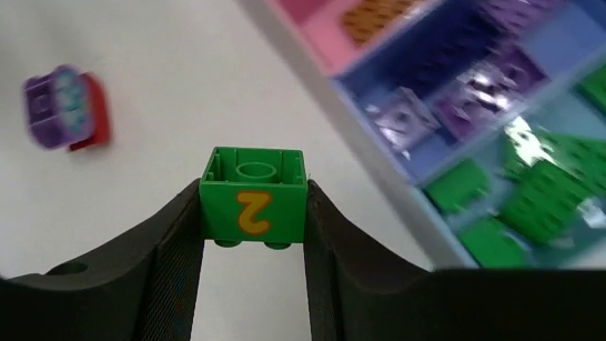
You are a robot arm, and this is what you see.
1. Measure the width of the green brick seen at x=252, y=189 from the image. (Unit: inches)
About 1.2 in.
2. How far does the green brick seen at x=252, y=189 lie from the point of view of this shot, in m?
About 0.126 m.
